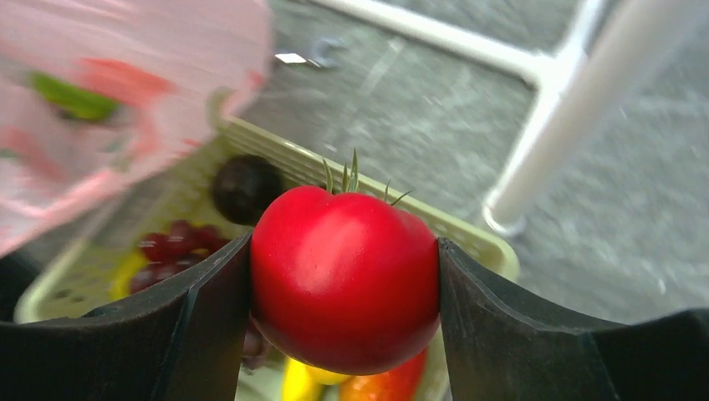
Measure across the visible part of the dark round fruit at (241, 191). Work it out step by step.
Real size ≈ 6.0 cm
Opposite edges: (221, 214), (267, 162)
Apparent size = √((267 − 221)² + (214 − 162)²) = 69 px
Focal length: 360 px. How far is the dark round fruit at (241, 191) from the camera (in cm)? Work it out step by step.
Distance = focal length × real size / apparent size = 360 × 6.0 / 69 = 31.3 cm
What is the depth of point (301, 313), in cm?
11.3
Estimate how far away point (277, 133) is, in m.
0.40
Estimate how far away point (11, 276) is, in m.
0.35
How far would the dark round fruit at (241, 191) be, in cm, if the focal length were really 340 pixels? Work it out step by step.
Distance = focal length × real size / apparent size = 340 × 6.0 / 69 = 29.6 cm
